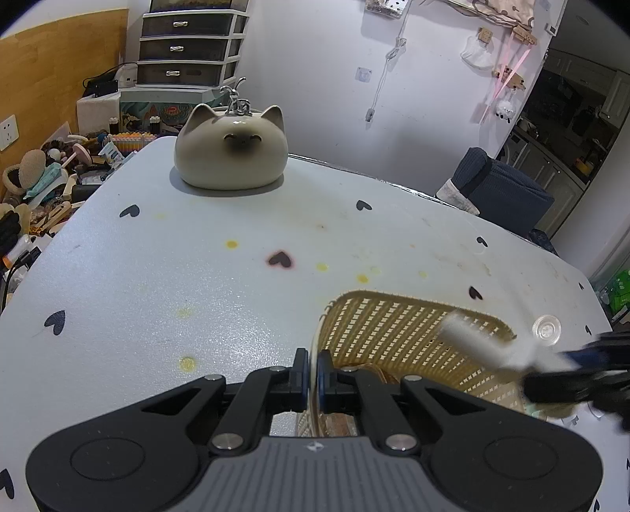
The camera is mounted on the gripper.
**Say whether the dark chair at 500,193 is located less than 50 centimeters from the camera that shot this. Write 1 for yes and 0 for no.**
0

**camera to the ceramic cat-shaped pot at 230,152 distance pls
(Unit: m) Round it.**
around 0.36 meters

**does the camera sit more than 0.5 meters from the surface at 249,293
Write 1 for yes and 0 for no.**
0

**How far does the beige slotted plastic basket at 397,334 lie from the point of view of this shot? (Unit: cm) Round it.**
around 22 centimeters

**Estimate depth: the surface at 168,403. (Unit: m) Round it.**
around 0.07 meters

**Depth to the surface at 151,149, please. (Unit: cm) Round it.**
around 44 centimeters

